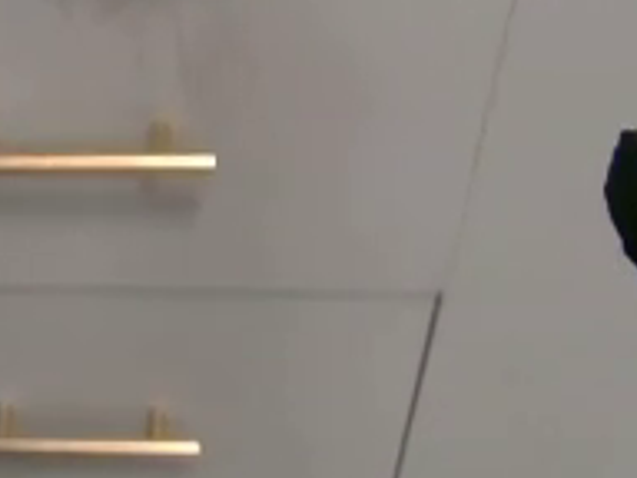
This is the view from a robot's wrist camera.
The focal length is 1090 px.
Hey, which is nearer the camera, the spot at (x=386, y=330) or the spot at (x=41, y=41)? Tell me briefly.
=> the spot at (x=41, y=41)
Length of the straight line joining the spot at (x=515, y=336) and the spot at (x=519, y=393)? Tell me briefly.
=> roughly 48mm
distance the spot at (x=210, y=383) and the spot at (x=386, y=330)
Tell me briefly.
=> About 104mm apart.
I need to know which is nearer the camera, the spot at (x=286, y=257) or the spot at (x=519, y=393). Answer in a sentence.
=> It looks like the spot at (x=286, y=257) is nearer.
How distant is the spot at (x=602, y=247) from the spot at (x=41, y=41)? Answer in a sentence.
=> My estimate is 304mm.
